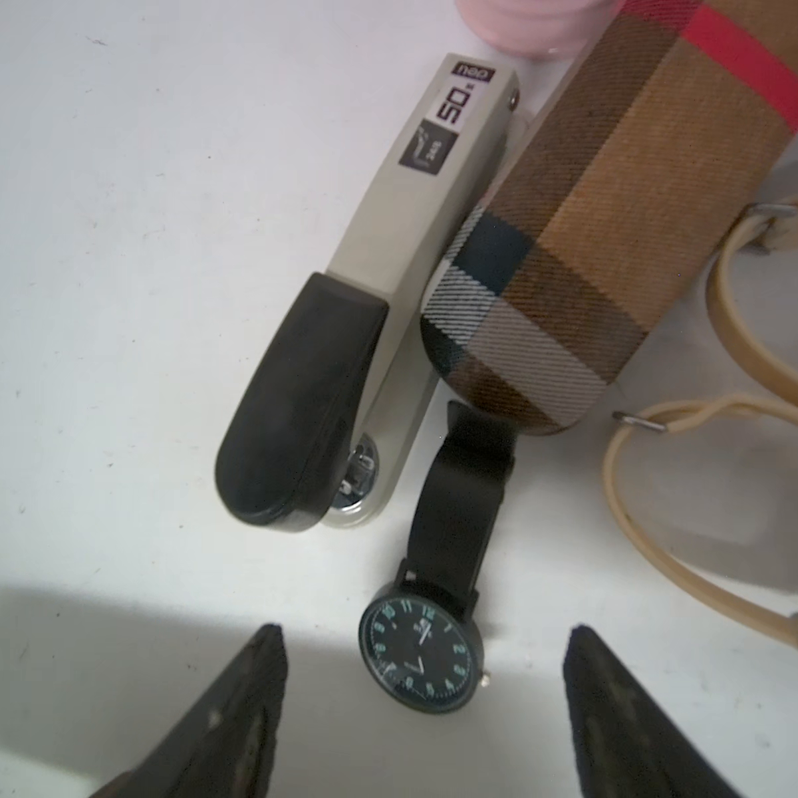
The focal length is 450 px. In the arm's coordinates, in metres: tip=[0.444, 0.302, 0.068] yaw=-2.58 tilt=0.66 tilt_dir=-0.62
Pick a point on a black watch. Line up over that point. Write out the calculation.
Black watch: at (422, 656)
Going straight down, the gripper lands at: (460, 598)
Offset right in the image ≈ -0.013 m
Offset up in the image ≈ -0.019 m
Image right, in the arm's axes = (cos(yaw), sin(yaw)) = (cos(-2.58), sin(-2.58)) = (-0.846, -0.533)
Image up, in the arm's axes = (-sin(yaw), cos(yaw)) = (0.533, -0.846)
Move = offset right × image right + offset up × image up = -0.013 × (-0.846, -0.533) + (-0.019) × (0.533, -0.846) = (0.001, 0.023) m
Goal = tip + move = (0.444, 0.302) + (0.001, 0.023) = (0.445, 0.325) m
Length of the move = √(0.001² + 0.023²) = 0.023 m
Lined up to begin with (within 0.02 m)? 0.023 ≥ 0.02, so no
